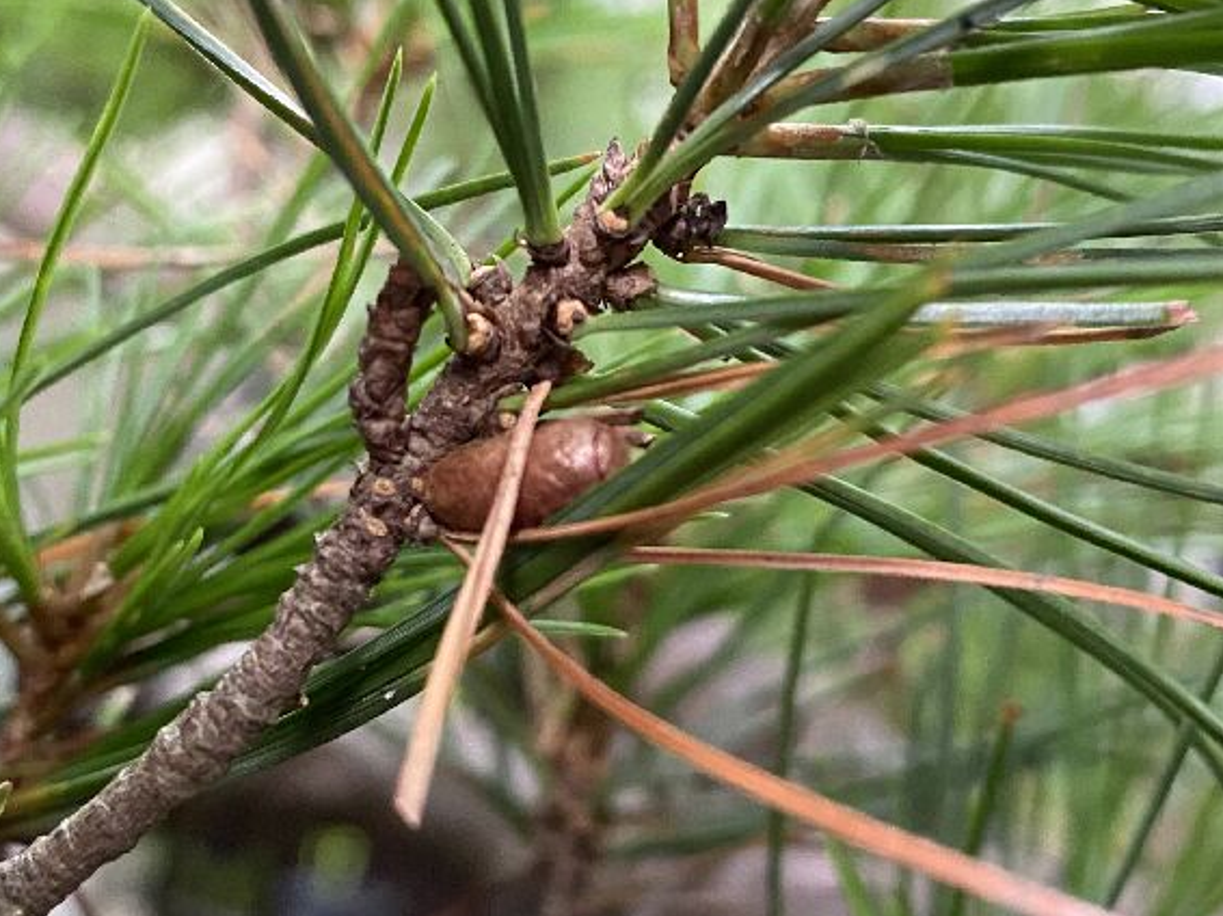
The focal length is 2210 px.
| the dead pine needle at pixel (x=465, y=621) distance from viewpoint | 10.5 centimeters. |
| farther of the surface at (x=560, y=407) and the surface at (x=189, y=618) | The surface at (x=189, y=618). |
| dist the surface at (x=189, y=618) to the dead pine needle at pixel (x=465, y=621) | 4.8 centimeters. |
